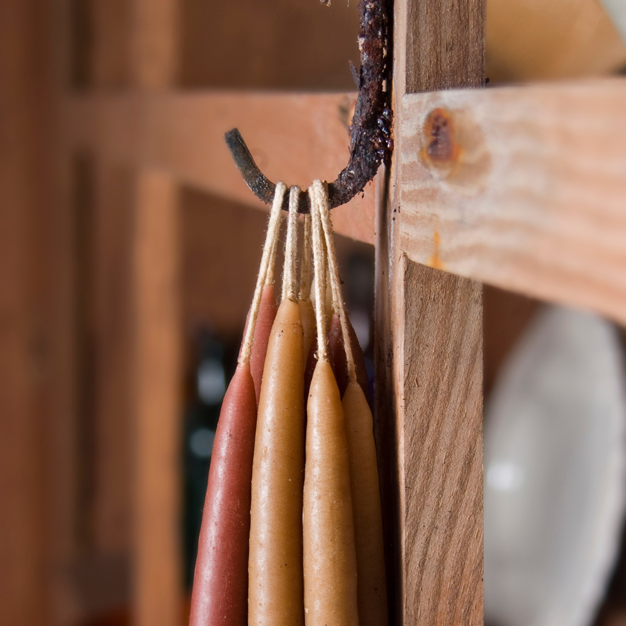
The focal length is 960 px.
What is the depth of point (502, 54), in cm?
45.1
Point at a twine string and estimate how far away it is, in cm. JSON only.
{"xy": [337, 286], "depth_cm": 38.1}
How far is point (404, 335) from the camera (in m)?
0.361
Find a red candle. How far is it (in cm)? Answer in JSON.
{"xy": [262, 336], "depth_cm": 39.9}
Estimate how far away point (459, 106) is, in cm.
32.2
